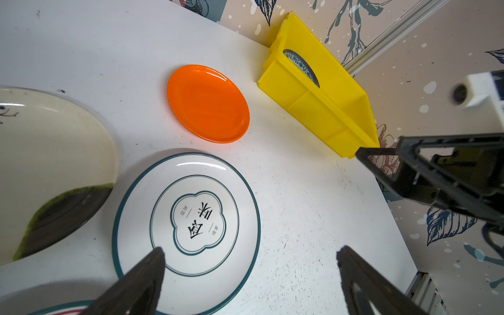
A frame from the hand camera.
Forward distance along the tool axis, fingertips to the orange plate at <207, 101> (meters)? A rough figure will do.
Roughly 0.27 m.
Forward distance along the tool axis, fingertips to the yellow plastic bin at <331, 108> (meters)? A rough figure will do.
Roughly 0.35 m.
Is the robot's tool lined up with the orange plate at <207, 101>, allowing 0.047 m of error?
No
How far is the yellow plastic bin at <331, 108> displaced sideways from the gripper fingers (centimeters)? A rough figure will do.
Looks like 19 cm right.
